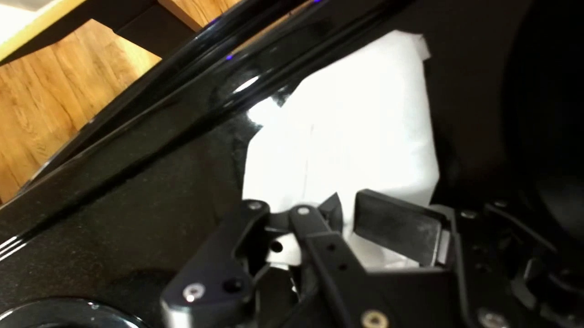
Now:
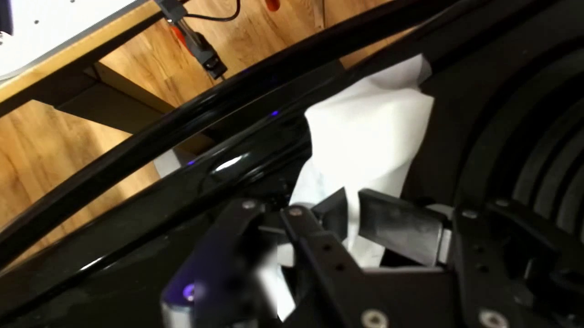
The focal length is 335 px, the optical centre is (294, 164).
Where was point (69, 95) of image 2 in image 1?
[127, 17]
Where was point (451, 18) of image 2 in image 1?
out of view
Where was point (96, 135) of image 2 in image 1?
hidden
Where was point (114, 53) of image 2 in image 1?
out of view
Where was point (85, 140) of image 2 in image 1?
hidden
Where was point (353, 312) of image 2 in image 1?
on the gripper
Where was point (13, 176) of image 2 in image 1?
[68, 123]
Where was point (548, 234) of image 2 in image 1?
on the gripper
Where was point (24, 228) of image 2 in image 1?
[109, 123]
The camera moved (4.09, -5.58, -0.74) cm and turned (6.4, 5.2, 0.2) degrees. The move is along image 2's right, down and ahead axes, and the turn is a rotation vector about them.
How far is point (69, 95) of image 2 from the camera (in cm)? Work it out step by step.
Same point in image 1: (127, 17)
Lens distortion: small
Without the rotation = (127, 17) rotated by (-6.4, -5.2, -0.2) degrees = (95, 54)
Disparity in y = 54 - 95 = -41 px
Pixels from centre = 54 - 164 = -110 px
Depth = (focal length * move down - pixels from centre * move ahead) / disparity = (335 * (-5.58) - (-110) * (-0.74)) / (-41) = (-1869.3 - 81.4) / (-41) = -1950.7 / (-41) = 47.6 cm
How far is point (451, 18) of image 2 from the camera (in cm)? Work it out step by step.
Same point in image 1: out of view, so can't triangulate
Estimated depth: about 19.1 cm
